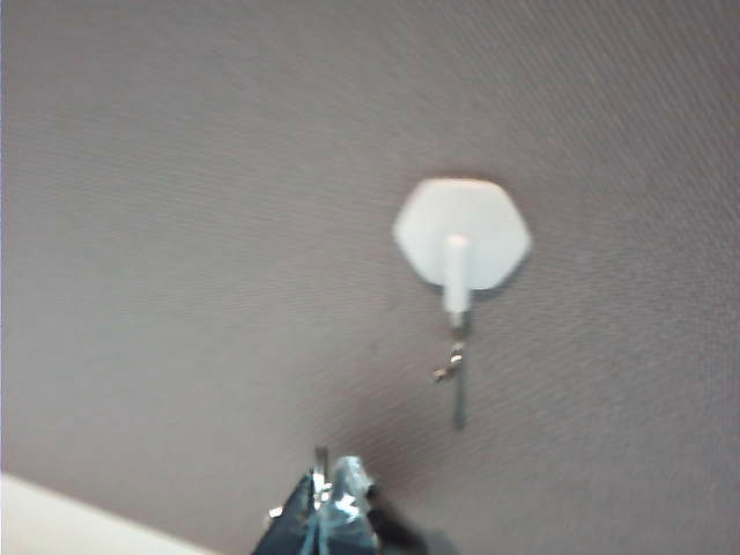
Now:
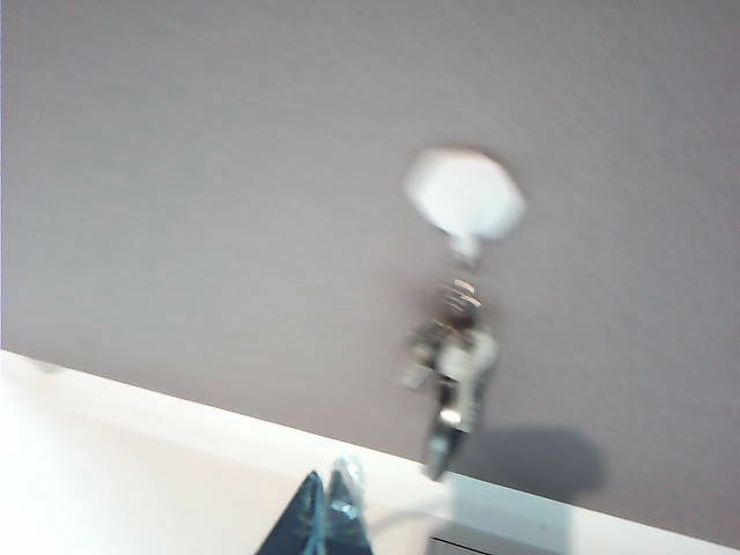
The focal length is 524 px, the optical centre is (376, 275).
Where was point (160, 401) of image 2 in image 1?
[114, 521]
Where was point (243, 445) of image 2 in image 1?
out of view
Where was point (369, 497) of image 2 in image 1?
out of view
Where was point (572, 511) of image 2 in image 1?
out of view
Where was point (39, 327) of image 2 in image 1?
out of view
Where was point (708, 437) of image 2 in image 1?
out of view
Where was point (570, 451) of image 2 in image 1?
out of view
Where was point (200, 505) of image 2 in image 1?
out of view
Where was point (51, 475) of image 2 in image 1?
out of view
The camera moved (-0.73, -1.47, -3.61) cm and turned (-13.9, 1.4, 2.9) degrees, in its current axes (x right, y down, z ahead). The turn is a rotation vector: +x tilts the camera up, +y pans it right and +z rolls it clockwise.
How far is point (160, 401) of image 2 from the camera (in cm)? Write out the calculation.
Same point in image 1: (114, 521)
Lens distortion: small
Without the rotation = (114, 521) rotated by (13.9, -1.4, -2.9) degrees = (129, 393)
Disparity in x = 129 - 160 = -31 px
Pixels from centre = 129 - 376 = -247 px
Depth = (focal length * move right - pixels from centre * move ahead) / disparity = (524 * (-0.73) - (-247) * (-3.61)) / (-31) = (-382.52 - 891.67) / (-31) = -1274.19 / (-31) = 41.1 cm
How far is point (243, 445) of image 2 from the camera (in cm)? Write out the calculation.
Same point in image 1: out of view, so can't triangulate
Depth by eye ~ 37.9 cm
